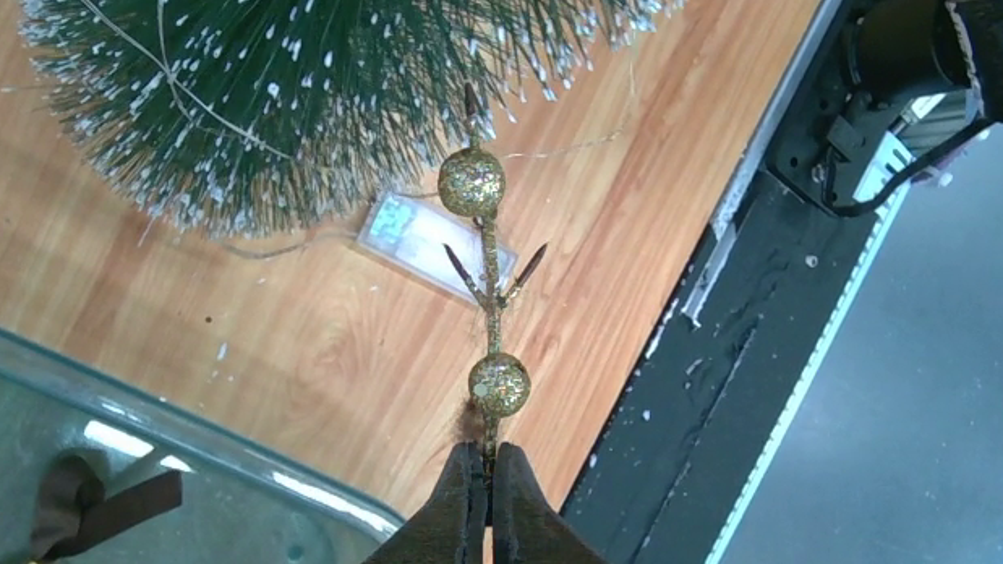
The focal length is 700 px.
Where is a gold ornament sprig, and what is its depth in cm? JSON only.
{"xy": [470, 183], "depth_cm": 12.9}
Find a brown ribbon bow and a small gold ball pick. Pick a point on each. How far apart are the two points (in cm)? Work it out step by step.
Brown ribbon bow: at (80, 519), depth ≈ 30.7 cm
Small gold ball pick: at (499, 378), depth ≈ 13.1 cm
Offset across the image ≈ 19.5 cm
Depth offset = 30.7 - 13.1 = 17.6 cm
Distance = √(offset across the image² + depth offset²) = √(19.5² + 17.6²) = 26.3 cm
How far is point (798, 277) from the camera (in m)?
0.449
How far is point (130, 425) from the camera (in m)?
0.245
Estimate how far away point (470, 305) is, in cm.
37.3
